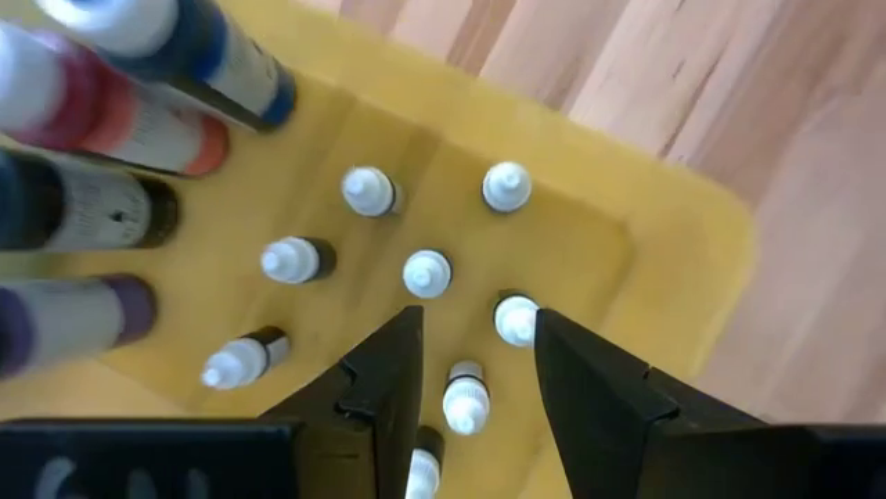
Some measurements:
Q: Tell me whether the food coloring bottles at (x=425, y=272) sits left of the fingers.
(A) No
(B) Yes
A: (B) Yes
